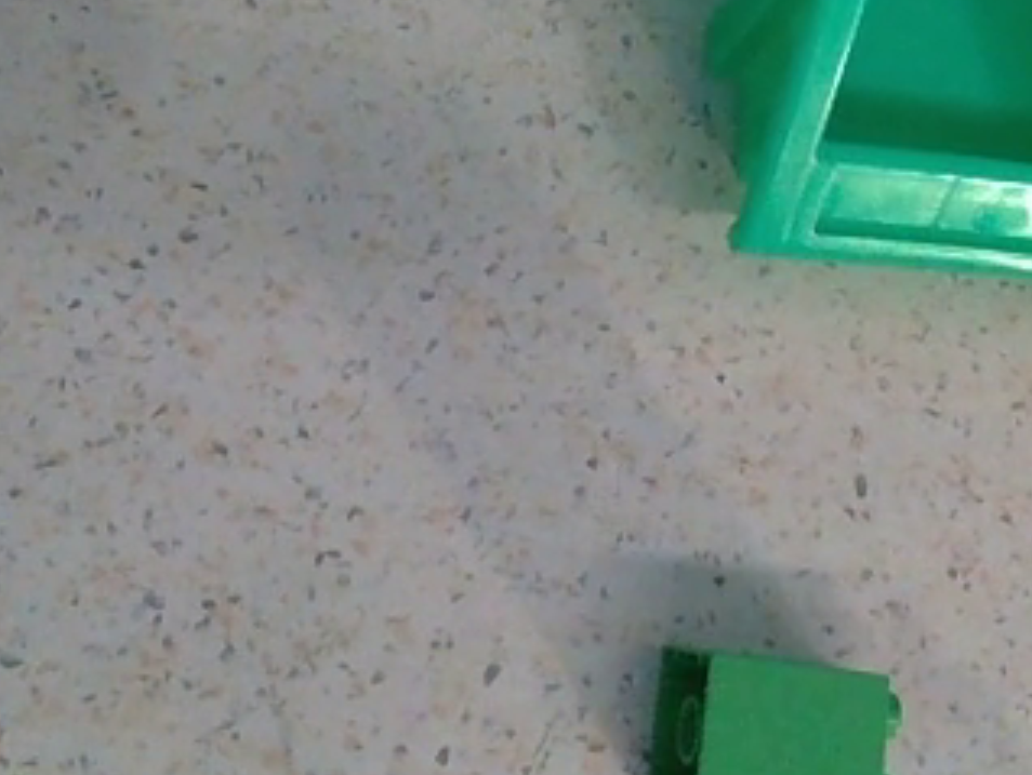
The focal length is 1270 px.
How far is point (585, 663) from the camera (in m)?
0.270
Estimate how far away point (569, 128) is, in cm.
30.3
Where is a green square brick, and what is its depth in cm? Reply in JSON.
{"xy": [770, 744], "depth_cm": 24.2}
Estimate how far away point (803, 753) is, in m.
0.243
